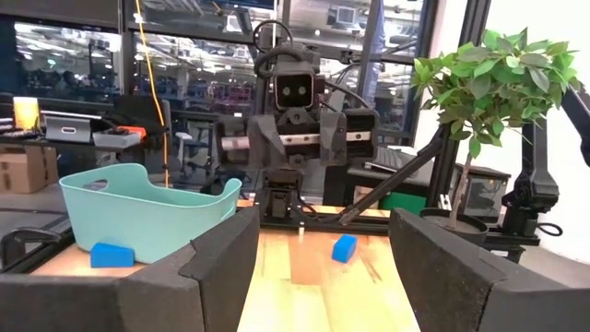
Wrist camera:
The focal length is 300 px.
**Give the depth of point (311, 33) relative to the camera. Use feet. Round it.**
11 feet.

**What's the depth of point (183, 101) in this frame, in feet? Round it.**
11 feet.

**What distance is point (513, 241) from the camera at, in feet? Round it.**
2 feet.

